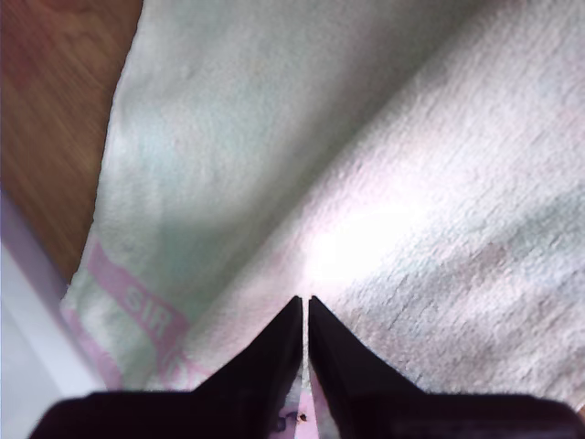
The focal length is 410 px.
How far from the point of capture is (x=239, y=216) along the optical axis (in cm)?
16.7

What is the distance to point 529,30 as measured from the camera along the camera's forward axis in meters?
0.111

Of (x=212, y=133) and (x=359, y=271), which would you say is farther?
(x=212, y=133)

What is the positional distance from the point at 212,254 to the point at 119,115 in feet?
0.264

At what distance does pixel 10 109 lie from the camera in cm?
23.6

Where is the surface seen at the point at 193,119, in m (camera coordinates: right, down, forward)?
(-0.044, -0.042, 0.171)

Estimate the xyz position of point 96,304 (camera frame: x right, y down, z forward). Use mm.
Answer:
(-106, 43, 218)

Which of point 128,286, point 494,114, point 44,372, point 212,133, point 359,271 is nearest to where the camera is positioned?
point 494,114

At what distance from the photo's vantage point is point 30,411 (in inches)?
10.22

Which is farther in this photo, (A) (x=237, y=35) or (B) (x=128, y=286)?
(B) (x=128, y=286)

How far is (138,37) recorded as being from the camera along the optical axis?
0.182 metres

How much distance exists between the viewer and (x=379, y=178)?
130mm

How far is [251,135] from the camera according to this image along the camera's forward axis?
0.160 meters

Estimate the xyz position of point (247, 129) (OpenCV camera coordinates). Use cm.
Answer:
(-2.0, -3.6, 16.1)

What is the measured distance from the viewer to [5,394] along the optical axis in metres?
0.270

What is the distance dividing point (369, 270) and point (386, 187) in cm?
3.0

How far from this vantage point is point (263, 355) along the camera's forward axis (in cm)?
9.1

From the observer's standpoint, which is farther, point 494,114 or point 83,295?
point 83,295

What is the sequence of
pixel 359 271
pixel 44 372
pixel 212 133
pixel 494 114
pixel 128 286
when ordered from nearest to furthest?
pixel 494 114 < pixel 359 271 < pixel 212 133 < pixel 128 286 < pixel 44 372

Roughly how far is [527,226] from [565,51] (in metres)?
0.048

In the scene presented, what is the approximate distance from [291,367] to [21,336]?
0.237 metres

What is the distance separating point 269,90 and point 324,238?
2.36 inches

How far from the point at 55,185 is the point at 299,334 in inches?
7.27
